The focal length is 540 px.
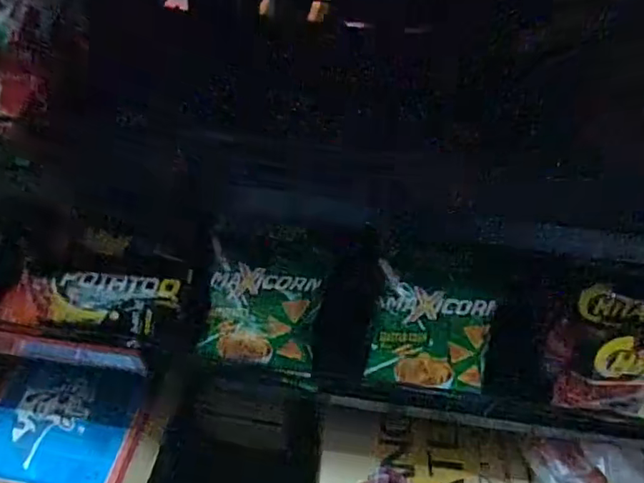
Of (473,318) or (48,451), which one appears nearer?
(473,318)

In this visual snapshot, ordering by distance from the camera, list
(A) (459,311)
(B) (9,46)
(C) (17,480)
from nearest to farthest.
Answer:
(B) (9,46)
(A) (459,311)
(C) (17,480)

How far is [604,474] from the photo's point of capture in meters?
0.572

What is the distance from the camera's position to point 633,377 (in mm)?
485

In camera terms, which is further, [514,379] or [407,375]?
[514,379]

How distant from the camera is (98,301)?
55.3 cm

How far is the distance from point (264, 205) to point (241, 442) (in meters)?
0.410

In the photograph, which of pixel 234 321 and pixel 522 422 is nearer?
pixel 234 321

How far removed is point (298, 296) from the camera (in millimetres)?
537

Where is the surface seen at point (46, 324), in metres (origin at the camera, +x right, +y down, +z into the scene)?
(-0.282, 0.085, 0.557)

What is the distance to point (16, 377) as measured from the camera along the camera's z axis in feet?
2.297

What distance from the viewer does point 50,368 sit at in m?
0.710

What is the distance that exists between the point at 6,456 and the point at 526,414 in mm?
598

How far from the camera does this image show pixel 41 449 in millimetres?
640

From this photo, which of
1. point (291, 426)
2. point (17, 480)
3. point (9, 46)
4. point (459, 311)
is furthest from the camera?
point (291, 426)

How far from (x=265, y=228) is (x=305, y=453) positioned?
40.7cm

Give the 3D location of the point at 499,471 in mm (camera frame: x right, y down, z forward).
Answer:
(211, 273, 647)

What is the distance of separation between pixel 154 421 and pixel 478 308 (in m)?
0.421

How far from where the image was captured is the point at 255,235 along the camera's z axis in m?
0.594

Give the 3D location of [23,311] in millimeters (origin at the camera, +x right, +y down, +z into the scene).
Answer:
(-308, 72, 562)

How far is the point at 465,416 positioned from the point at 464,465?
0.204ft

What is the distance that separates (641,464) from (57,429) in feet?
2.171

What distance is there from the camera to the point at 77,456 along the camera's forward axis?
64.0 cm
